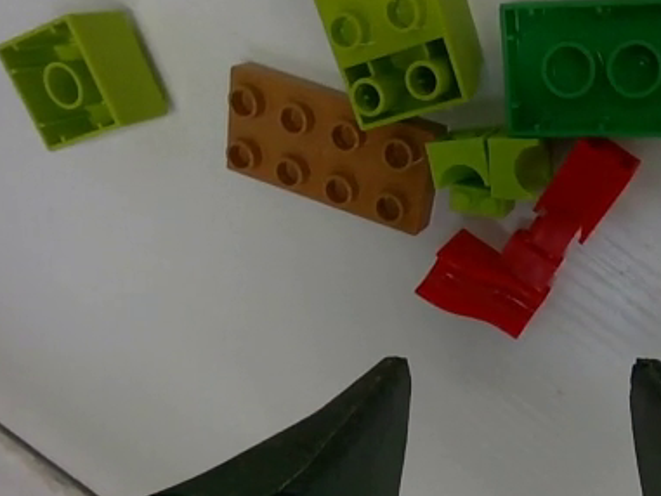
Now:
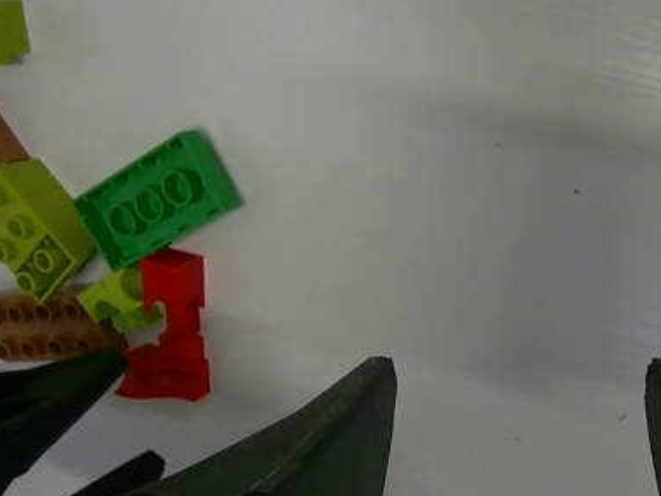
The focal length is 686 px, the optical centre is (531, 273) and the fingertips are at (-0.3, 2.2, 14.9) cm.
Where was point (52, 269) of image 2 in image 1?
[433, 96]
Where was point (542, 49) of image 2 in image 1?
out of view
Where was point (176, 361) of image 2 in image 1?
[512, 279]
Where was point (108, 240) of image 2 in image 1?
[524, 86]
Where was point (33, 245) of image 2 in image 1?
[409, 44]
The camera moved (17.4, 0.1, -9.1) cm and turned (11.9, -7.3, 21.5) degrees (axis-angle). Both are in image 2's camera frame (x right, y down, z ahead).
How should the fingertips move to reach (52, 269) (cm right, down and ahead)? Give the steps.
In image 1: (433, 96)
Lens distortion: small
Corrected for the turn = (433, 96) rotated by (-11.9, 7.3, -21.5) degrees = (491, 271)
Parallax in x = 491 - 52 = 439 px
Pixels from centre = 491 - 531 = -40 px
Depth = (focal length * move right - pixels from centre * move ahead) / parallax = (686 * 17.4 - (-40) * (-9.1)) / 439 = (11936.4 - 364) / 439 = 11572.4 / 439 = 26.4 cm
Right of the camera: about -18.7 cm
Down from the camera: about -0.2 cm
From the fingertips = (right, down, depth) - fingertips = (-18.7, -0.2, 26.4) - (-0.3, 2.2, 14.9) = (-18.4, -2.4, 11.5) cm
Is that point where the fingertips would close? no
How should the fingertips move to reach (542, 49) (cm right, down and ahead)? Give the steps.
In image 1: out of view, so can't triangulate
Estimated depth: about 20.8 cm
Right of the camera = (x - centre x) * depth / focal length = (542 - 531) * 20.8 / 686 = 0.3 cm
Down from the camera = (y - centre y) * depth / focal length = (49 - 273) * 20.8 / 686 = -6.8 cm
From the fingertips = (right, down, depth) - fingertips = (0.3, -6.8, 20.8) - (-0.3, 2.2, 14.9) = (0.6, -9.0, 5.9) cm
Is that point where the fingertips would close? no
